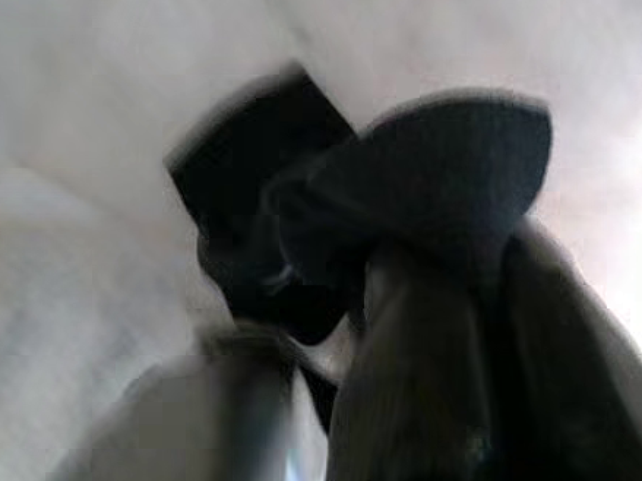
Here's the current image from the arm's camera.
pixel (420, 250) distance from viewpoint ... 2.7 inches
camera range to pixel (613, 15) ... 23.1 inches
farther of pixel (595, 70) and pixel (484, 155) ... pixel (595, 70)
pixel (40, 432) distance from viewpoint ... 26.0 inches
